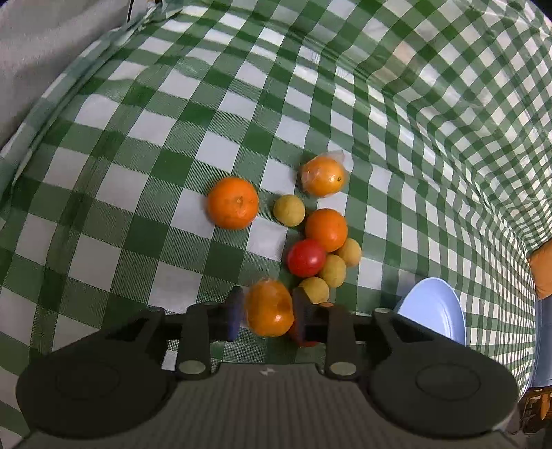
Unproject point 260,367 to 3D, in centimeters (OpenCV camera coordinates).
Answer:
(-0.2, 3.6, 6.0)

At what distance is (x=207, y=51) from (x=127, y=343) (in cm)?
29.1

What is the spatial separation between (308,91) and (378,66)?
0.515ft

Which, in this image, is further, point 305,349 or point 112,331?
point 305,349

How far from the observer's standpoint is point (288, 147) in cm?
24.2

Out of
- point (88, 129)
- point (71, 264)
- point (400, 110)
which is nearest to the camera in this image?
point (71, 264)

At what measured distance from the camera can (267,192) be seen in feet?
0.724

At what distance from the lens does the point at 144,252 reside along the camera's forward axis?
0.163 meters

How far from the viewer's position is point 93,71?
166 millimetres

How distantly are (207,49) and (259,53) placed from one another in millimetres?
68

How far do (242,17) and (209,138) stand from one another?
0.242 meters

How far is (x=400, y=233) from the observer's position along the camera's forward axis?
0.924ft

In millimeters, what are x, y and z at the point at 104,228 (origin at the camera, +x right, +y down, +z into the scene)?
(-116, -1, 152)

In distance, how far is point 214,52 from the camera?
0.236m

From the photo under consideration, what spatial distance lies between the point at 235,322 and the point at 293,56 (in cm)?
34.2

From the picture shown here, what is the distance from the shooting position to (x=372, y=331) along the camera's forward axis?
3.42 inches

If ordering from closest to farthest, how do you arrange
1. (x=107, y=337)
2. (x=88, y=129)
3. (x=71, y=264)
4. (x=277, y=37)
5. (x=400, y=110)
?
(x=107, y=337) < (x=71, y=264) < (x=88, y=129) < (x=277, y=37) < (x=400, y=110)

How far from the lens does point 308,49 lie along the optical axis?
0.311m

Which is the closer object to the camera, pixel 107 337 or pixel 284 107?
pixel 107 337

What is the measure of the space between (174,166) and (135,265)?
8.1cm

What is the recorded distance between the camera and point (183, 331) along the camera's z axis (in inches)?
2.99

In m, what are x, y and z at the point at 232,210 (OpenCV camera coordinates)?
(-0.026, -0.014, 0.175)

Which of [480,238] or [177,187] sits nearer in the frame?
[177,187]
